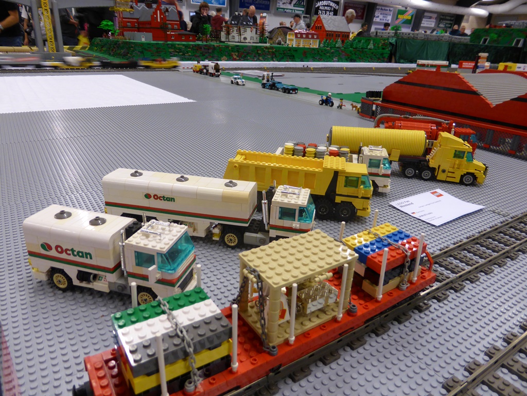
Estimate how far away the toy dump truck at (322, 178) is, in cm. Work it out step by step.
Opposite edges: (223, 176), (373, 190)
True size ≈ 23.3 cm
Size in pixels = sqrt((373 - 223)^2 + (190 - 176)^2) = 151 px
Focal length ≈ 370 px
Depth = focal length * true size / size in pixels = 370 * 23.3 / 151 = 57.1 cm
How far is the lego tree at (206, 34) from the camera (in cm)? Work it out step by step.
Opposite edges: (207, 24), (205, 41)
True size ≈ 17.4 cm
Size in pixels = sqrt((207 - 205)^2 + (41 - 24)^2) = 17 px
Depth = focal length * true size / size in pixels = 370 * 17.4 / 17 = 378.7 cm
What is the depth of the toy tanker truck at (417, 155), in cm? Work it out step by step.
Opposite edges: (328, 144), (484, 164)
True size ≈ 31.3 cm
Size in pixels = sqrt((484 - 328)^2 + (164 - 144)^2) = 157 px
Depth = focal length * true size / size in pixels = 370 * 31.3 / 157 = 73.8 cm
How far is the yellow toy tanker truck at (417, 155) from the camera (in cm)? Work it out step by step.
Opposite edges: (327, 144), (485, 164)
True size ≈ 31.8 cm
Size in pixels = sqrt((485 - 327)^2 + (164 - 144)^2) = 159 px
Depth = focal length * true size / size in pixels = 370 * 31.8 / 159 = 74.0 cm
